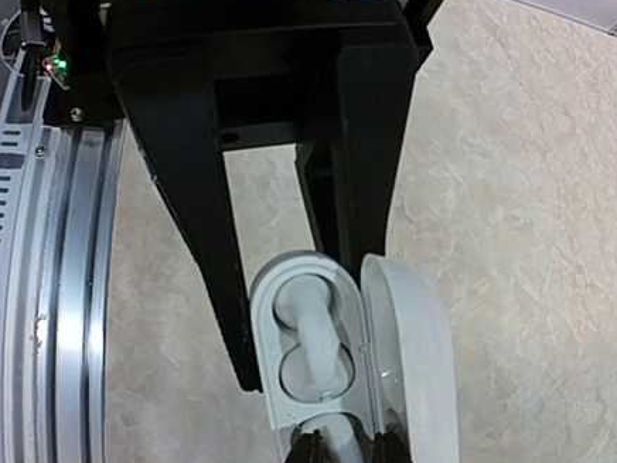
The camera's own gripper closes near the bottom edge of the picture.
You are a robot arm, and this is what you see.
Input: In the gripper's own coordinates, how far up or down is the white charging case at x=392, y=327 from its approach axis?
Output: Up by 30 millimeters.
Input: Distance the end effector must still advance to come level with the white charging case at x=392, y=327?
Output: 7 millimeters.
